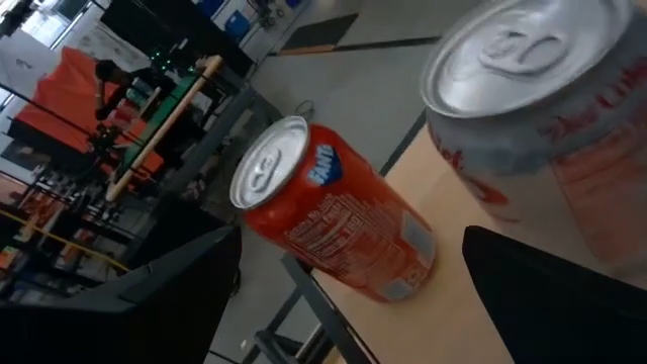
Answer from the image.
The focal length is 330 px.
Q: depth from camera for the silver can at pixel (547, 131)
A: ~0.092 meters
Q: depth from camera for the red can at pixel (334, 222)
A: ~0.150 meters
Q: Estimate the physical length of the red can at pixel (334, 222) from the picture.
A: ~0.125 meters
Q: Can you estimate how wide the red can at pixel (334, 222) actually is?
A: ~0.059 meters
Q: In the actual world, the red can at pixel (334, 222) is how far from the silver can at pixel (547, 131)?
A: ~0.089 meters
